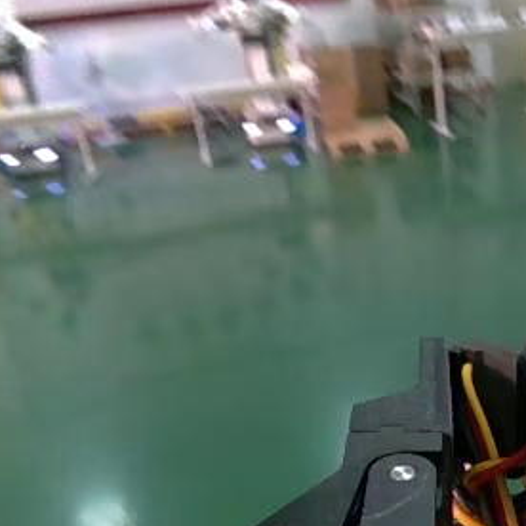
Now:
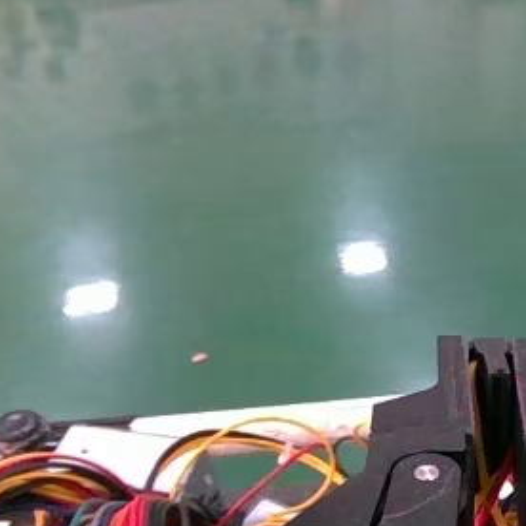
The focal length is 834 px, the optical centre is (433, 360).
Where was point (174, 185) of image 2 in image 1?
[174, 429]
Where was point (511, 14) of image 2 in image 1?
[480, 244]
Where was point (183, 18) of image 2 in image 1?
[185, 269]
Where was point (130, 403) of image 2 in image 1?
out of view
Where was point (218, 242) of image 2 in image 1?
[214, 482]
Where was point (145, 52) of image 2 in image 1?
[150, 304]
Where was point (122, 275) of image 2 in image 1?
[126, 520]
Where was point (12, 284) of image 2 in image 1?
out of view
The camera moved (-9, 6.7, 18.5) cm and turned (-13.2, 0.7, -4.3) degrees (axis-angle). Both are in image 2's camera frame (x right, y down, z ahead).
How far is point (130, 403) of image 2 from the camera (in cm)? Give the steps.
Match in image 1: out of view, so can't triangulate
Estimated depth ≈ 186.1 cm
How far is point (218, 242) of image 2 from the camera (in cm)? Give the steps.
Match in image 1: (214, 482)
Lens distortion: small
Without the rotation = (214, 482) rotated by (13.2, -0.7, 4.3) degrees = (203, 272)
Disparity in y = 272 - 242 = 30 px
Pixels from centre = 272 - 360 = -88 px
Depth = (focal length × move down - pixels from centre × move ahead) / disparity = (834 × 6.7 - (-88) × 18.5) / 30 = (5587.8 - (-1628)) / 30 = 7215.8 / 30 = 240.5 cm
